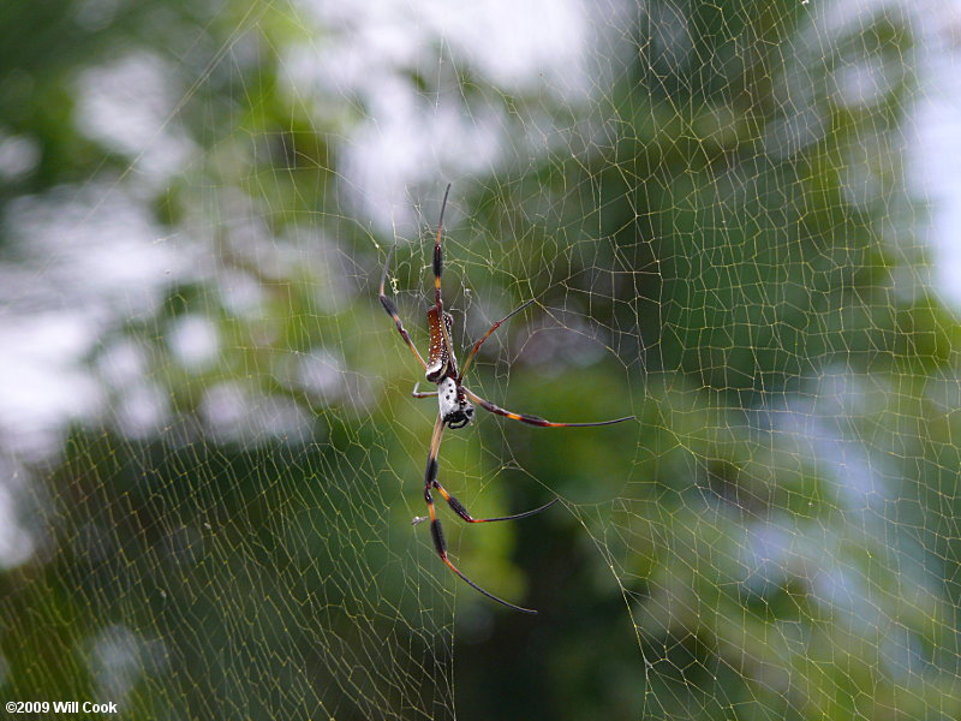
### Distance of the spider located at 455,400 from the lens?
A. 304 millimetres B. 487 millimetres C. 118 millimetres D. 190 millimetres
A. 304 millimetres

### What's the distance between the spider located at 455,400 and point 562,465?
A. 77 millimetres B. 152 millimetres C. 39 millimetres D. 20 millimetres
A. 77 millimetres

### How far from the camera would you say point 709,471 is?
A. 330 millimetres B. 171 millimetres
A. 330 millimetres

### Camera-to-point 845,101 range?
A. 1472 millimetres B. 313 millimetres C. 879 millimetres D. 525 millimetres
B. 313 millimetres

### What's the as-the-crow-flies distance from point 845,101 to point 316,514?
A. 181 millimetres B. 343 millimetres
A. 181 millimetres

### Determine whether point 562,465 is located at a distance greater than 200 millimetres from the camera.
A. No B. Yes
B. Yes

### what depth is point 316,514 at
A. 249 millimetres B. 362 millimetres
B. 362 millimetres

